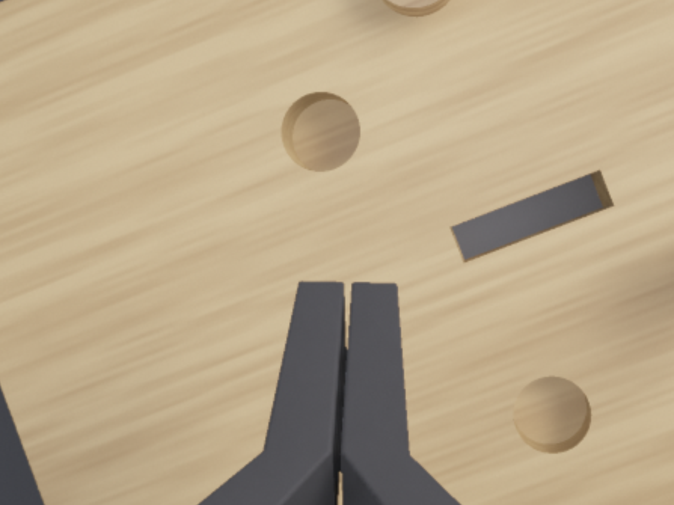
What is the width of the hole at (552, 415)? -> about 0.017 m
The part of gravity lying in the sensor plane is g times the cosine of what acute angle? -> about 81 deg
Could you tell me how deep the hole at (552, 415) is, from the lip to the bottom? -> about 0.009 m
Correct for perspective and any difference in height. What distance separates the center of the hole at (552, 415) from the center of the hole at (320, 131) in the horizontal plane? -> about 0.083 m
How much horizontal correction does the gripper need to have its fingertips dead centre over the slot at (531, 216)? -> about 0.038 m
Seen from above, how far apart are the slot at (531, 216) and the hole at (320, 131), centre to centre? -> about 0.052 m
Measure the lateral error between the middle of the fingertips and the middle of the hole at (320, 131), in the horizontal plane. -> about 0.041 m
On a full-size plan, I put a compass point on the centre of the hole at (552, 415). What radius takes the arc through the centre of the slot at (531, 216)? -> about 0.045 m
